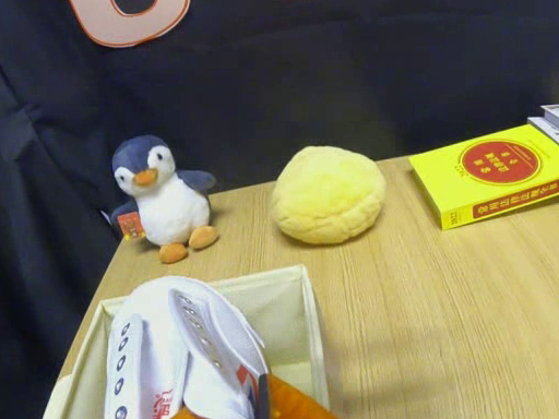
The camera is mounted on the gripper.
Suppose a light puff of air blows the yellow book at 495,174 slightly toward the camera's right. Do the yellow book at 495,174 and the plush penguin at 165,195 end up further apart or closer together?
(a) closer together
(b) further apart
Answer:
b
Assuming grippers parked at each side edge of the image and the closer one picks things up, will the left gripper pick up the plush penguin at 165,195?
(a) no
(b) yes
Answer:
b
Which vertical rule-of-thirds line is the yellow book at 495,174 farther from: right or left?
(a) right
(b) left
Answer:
b
